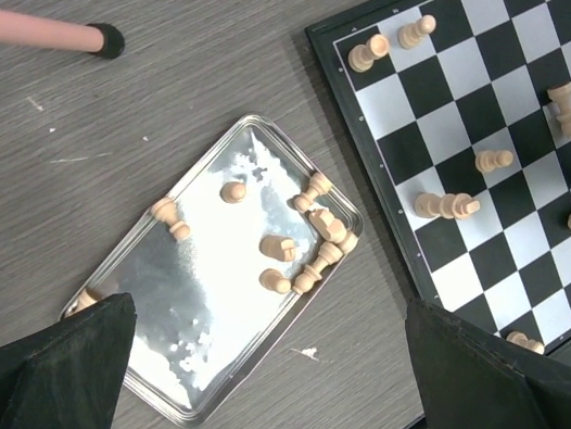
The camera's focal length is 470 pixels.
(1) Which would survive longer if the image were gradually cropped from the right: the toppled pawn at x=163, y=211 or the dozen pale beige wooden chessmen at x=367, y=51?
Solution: the toppled pawn
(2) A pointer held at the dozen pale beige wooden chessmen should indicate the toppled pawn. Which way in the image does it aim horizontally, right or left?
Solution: left
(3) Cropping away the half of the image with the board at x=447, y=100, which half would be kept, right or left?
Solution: left
